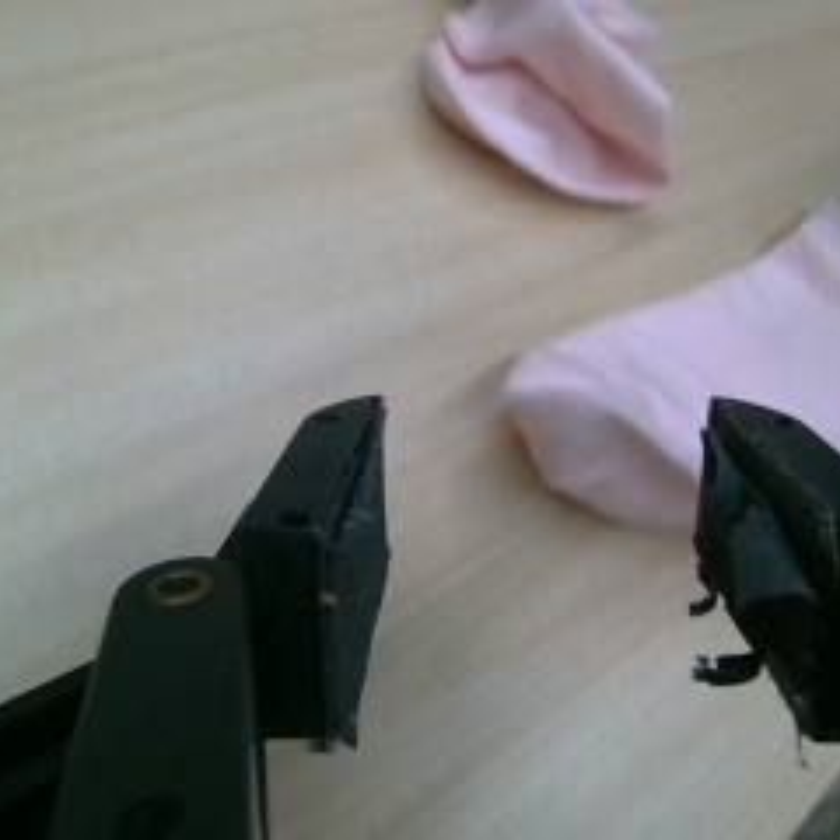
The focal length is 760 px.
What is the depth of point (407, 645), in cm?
14.3
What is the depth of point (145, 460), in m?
0.140
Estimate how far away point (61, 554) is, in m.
0.128
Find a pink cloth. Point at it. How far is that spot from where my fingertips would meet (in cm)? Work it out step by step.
Where the fingertips would meet: pixel (544, 470), depth: about 11.4 cm
Pink cloth: pixel (544, 85), depth: about 20.9 cm
Forward = object depth - fingertip depth = 20.9 - 11.4 = 9.5 cm
Right of the fingertips: about 0.8 cm
Down from the fingertips: about -10.0 cm
Distance = sqrt(forward^2 + right^2 + down^2) = sqrt(9.5^2 + 0.8^2 + (-10.0)^2) = 13.8 cm
